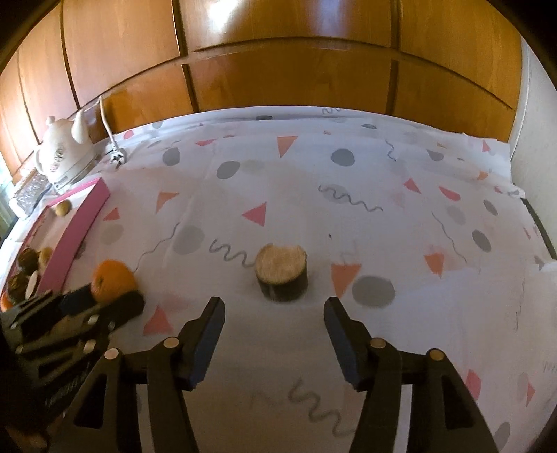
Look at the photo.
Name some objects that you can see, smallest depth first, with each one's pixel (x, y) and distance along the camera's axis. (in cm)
brown round object: [281, 272], 12.6 cm
white power plug: [118, 155], 29.9 cm

